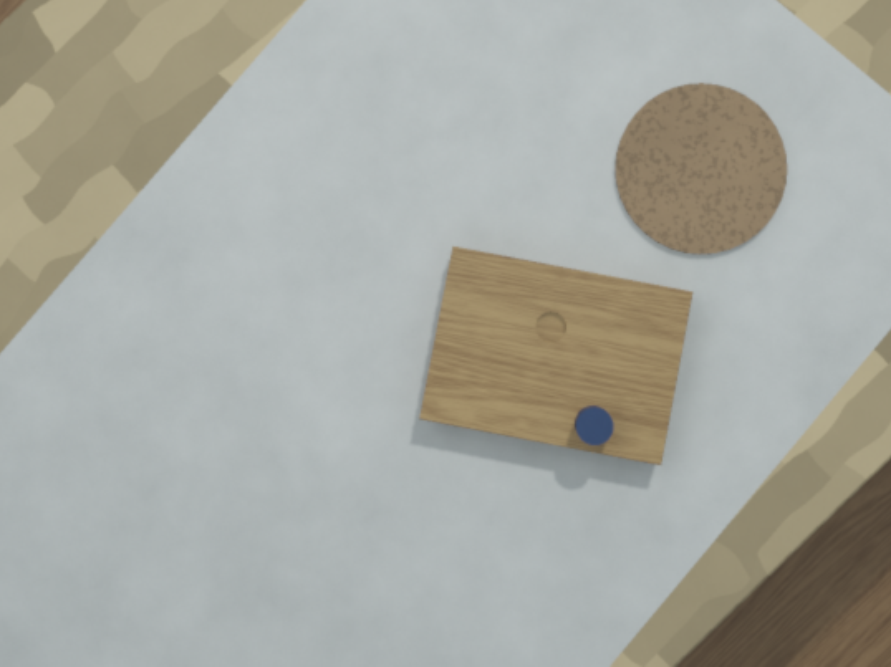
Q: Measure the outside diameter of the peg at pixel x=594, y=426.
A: 21mm
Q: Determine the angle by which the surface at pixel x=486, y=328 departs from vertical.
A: 90 deg
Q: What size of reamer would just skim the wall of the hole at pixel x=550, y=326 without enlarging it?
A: 18mm
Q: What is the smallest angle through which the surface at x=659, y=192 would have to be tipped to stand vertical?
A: 90 deg
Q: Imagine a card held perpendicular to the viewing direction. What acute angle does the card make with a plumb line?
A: 86 deg
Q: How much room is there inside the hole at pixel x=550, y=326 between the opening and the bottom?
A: 3mm
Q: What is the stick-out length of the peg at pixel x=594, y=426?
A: 16mm
